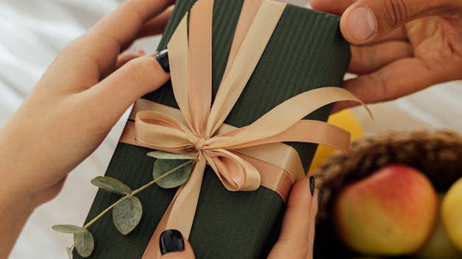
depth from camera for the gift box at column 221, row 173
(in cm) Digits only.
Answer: 53.9
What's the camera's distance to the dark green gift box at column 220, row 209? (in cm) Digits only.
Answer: 54.5
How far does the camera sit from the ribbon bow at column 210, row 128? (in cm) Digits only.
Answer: 55.2
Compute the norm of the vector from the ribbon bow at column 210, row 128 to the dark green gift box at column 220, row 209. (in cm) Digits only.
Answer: 4.9
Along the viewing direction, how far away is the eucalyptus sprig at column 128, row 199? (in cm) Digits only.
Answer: 55.0
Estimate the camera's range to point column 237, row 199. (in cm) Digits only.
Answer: 54.5
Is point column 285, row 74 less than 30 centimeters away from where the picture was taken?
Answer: no
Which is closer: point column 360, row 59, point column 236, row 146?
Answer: point column 236, row 146
